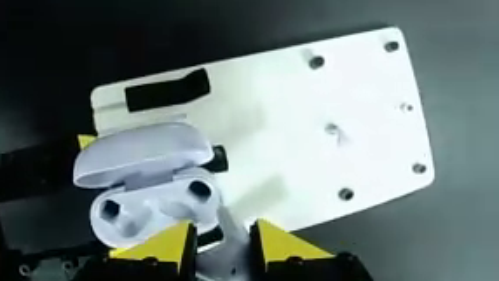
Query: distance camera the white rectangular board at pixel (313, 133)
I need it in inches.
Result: 12.5 inches
